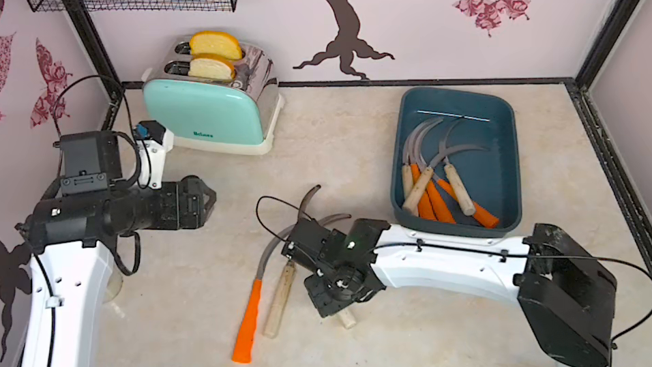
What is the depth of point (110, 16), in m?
1.144
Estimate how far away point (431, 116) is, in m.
1.164
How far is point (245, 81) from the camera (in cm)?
104.8
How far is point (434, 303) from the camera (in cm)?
88.9
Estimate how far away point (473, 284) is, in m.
0.527
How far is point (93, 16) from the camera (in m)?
1.114
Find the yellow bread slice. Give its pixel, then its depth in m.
(202, 41), 1.028 m
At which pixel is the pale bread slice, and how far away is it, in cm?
(212, 66), 99.3 cm
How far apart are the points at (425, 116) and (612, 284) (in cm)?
67.6
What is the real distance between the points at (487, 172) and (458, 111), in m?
0.176
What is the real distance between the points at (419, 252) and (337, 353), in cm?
37.0
